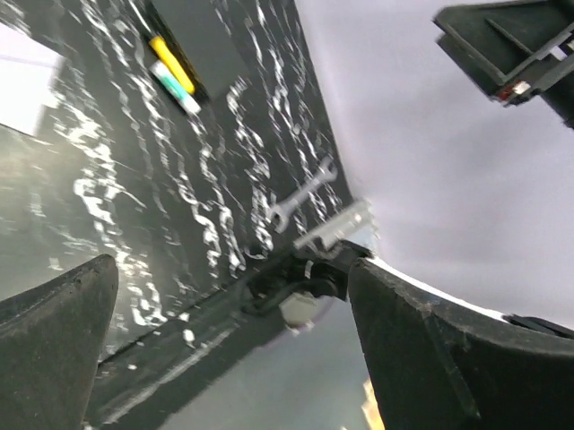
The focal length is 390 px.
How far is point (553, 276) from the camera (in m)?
0.663
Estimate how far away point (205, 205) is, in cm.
59.5
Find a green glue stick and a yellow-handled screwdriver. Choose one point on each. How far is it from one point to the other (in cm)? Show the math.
Green glue stick: pixel (159, 69), depth ≈ 54.7 cm
Yellow-handled screwdriver: pixel (159, 45), depth ≈ 54.3 cm
Offset in the image plane ≈ 3.3 cm
Depth offset = 54.7 − 54.3 = 0.4 cm
Distance = √(offset in the image plane² + depth offset²) = √(3.3² + 0.4²) = 3.3 cm
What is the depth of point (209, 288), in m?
0.587
